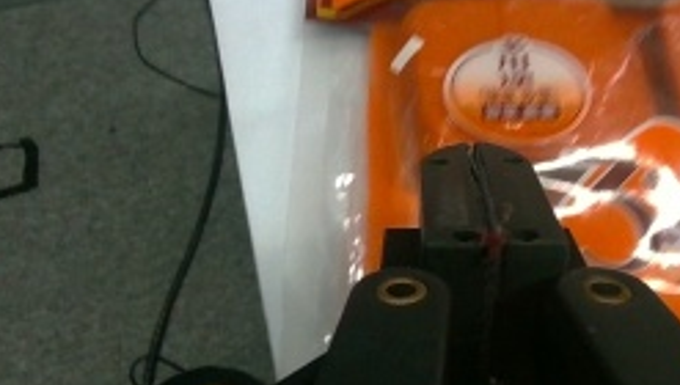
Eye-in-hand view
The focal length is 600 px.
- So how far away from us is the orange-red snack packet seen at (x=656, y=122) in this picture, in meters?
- 0.131 m
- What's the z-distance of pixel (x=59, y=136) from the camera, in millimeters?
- 1088 mm
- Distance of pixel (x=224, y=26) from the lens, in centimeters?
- 19.7 cm
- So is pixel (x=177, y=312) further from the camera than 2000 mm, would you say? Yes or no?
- no
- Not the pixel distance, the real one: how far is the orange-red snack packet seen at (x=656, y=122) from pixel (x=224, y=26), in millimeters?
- 134 mm
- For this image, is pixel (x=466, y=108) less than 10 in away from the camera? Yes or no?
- yes
